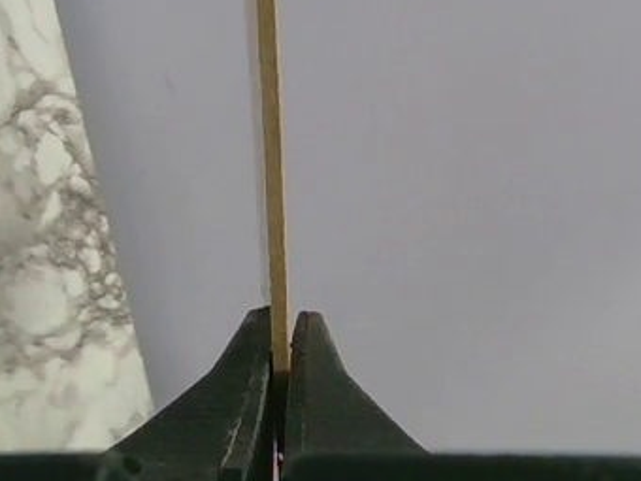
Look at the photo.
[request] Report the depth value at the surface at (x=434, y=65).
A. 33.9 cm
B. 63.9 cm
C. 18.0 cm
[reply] B
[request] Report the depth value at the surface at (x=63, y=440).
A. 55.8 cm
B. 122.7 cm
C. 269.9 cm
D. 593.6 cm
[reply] A
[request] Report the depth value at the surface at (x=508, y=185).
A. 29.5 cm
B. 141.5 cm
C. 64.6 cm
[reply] C
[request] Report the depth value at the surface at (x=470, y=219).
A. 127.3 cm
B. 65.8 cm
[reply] B
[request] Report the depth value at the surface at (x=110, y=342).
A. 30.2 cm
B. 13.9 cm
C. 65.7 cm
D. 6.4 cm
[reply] C
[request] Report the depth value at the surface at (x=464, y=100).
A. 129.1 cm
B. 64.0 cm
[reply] B
